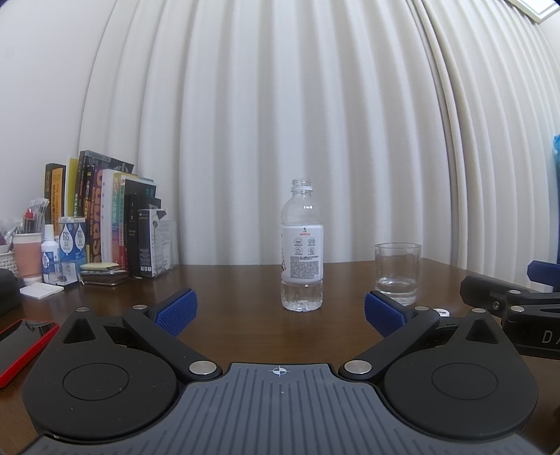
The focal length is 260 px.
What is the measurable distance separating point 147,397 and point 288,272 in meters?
0.306

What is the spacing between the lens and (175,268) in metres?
0.646

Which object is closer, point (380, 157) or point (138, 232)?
point (138, 232)

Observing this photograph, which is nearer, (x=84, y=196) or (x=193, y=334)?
(x=193, y=334)

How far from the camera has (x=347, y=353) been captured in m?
0.227

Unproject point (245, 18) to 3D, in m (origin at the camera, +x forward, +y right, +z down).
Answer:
(0.715, -0.113, -0.776)

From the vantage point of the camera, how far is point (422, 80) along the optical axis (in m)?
0.724

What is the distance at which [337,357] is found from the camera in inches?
8.77

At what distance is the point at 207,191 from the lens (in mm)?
732

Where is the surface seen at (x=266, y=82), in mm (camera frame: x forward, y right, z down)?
(725, -32, -466)

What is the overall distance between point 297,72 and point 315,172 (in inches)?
13.33

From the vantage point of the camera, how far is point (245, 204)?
0.736 meters

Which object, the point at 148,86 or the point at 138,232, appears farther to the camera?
the point at 148,86

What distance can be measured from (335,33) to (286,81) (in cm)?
31.3

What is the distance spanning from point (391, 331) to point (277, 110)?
738 mm

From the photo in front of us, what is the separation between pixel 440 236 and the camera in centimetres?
74.6

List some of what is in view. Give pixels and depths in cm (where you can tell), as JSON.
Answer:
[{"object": "clear plastic bottle", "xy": [301, 246]}, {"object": "brown wooden table", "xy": [238, 290], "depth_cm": 46.0}]

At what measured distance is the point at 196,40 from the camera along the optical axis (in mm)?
705
